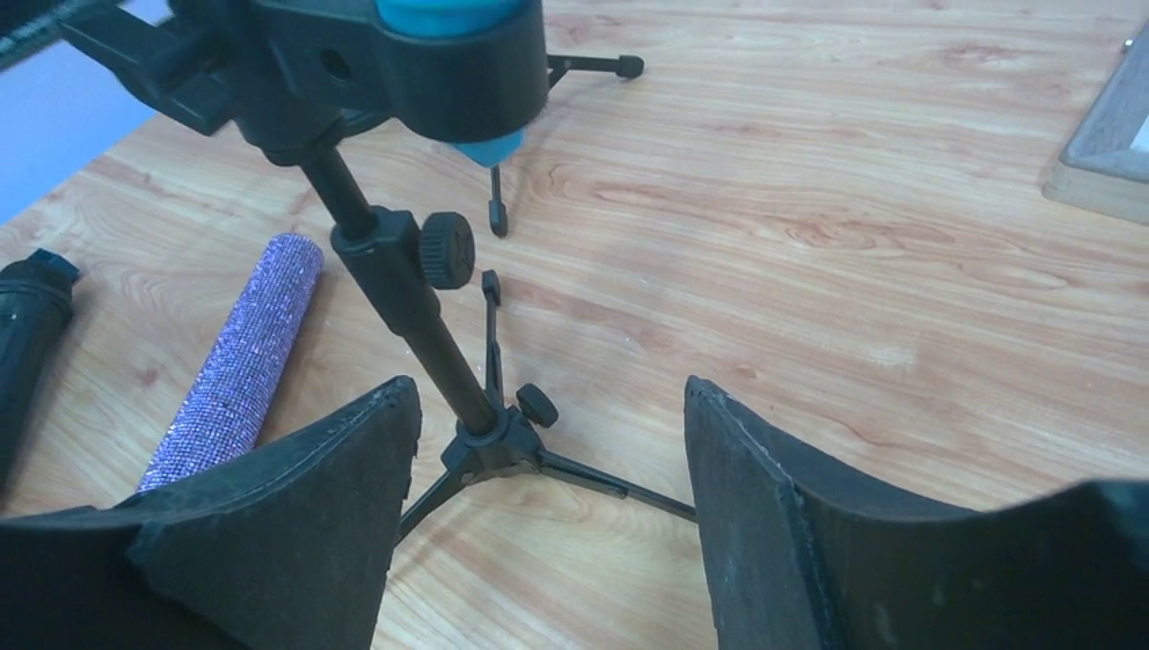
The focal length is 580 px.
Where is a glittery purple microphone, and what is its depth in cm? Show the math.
Pixel: (213, 432)
Opposite edges: (208, 356), (273, 392)
Span in pixels = √((273 − 208)² + (392 − 356)²) = 74 px
Actual span ≈ 3.9 cm
Depth = focal length × actual span ÷ span in pixels = 580 × 3.9 ÷ 74 = 30.6 cm
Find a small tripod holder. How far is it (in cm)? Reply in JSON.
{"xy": [264, 64], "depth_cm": 11.3}
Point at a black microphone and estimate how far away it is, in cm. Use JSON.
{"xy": [37, 278], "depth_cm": 41.4}
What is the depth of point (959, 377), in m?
0.257
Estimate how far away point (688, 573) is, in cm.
23.3
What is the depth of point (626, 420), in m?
0.281
